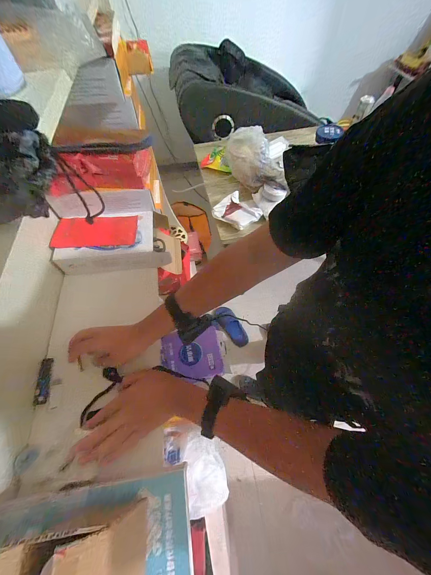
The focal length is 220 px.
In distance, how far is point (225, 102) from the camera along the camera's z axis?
1089mm

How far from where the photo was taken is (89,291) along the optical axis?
512 mm

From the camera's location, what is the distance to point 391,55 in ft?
5.058

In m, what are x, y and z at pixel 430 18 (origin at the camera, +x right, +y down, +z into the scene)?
(1.312, -1.647, 1.323)

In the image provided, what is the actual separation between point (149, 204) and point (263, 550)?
5.424 feet

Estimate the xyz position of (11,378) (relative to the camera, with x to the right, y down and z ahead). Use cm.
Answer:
(-37.4, 16.6, 39.6)

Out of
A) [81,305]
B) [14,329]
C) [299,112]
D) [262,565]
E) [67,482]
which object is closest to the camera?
[67,482]

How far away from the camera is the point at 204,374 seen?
672 mm

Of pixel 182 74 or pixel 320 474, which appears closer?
pixel 320 474

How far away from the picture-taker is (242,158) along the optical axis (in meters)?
0.787

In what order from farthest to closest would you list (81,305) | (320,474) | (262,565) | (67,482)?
(262,565) → (81,305) → (67,482) → (320,474)

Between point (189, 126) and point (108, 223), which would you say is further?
point (189, 126)

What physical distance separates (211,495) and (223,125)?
1.546 metres

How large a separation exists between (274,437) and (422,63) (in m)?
2.357

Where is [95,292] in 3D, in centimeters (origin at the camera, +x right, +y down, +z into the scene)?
(-28.7, 1.1, 51.6)

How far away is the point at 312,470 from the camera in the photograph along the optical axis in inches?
11.29

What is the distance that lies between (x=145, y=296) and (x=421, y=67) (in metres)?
2.291

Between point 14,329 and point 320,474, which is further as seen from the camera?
point 14,329

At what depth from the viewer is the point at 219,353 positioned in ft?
2.348

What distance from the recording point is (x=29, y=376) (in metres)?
0.415

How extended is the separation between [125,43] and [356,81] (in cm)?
201.8

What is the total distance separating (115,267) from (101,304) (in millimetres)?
95

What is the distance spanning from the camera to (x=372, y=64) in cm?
154.3
